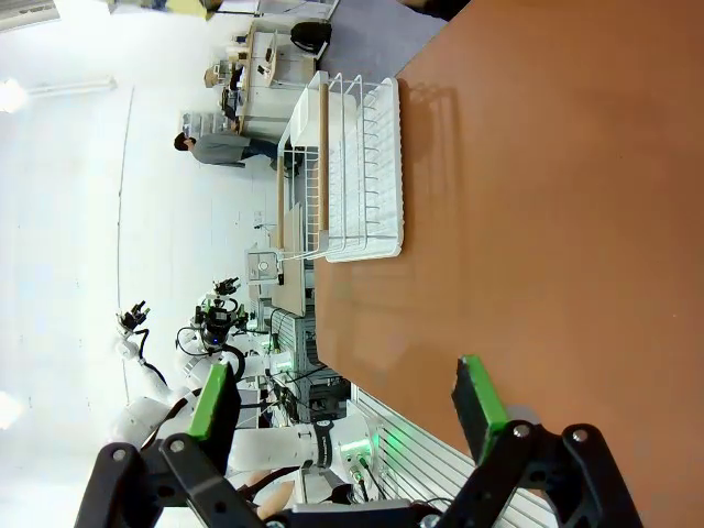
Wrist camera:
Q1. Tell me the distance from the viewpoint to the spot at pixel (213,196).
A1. It's 5.13 meters away.

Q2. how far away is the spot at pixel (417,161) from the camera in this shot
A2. Depth: 0.59 meters.

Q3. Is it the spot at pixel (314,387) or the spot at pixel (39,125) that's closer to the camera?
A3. Closer: the spot at pixel (314,387)

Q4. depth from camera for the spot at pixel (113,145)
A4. Its depth is about 4.43 meters.

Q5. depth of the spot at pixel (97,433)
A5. Approximately 4.22 meters.

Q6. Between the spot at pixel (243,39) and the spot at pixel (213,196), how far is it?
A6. It's about 2.17 meters.

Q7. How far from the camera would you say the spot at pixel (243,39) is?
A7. Roughly 4.44 meters.

